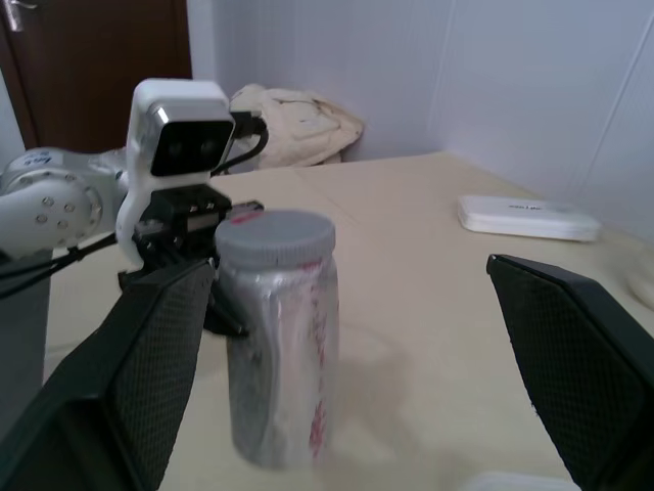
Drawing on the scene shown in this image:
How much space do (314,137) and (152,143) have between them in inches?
41.77

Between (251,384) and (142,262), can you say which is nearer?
(251,384)

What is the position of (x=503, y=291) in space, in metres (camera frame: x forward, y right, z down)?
(0.096, 0.044, 0.012)

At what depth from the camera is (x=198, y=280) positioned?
0.307 ft

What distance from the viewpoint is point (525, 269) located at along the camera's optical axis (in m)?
0.087

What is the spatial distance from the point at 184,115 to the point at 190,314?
141 mm

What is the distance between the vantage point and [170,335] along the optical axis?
75mm

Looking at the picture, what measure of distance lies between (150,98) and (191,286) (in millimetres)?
144

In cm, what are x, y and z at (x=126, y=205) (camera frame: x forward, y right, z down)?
(23.7, -11.4, -2.2)

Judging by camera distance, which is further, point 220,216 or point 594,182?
point 594,182

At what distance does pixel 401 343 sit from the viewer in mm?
400

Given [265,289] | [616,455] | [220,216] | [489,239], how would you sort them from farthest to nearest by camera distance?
[489,239] → [220,216] → [265,289] → [616,455]

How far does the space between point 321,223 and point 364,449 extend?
19.9 cm

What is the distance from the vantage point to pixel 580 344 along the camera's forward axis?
67 millimetres

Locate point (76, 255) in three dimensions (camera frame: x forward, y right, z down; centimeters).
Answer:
(30.9, -18.7, 1.0)

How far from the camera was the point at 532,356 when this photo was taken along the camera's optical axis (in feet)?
0.270

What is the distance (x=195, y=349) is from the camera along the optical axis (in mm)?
90

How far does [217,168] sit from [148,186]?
0.041 metres

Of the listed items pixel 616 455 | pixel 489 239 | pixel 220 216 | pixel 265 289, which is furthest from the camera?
pixel 489 239

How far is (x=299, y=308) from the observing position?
165 mm

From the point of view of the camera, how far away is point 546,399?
7.8 centimetres

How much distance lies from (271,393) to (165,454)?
0.102m

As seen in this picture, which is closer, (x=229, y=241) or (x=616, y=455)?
(x=616, y=455)
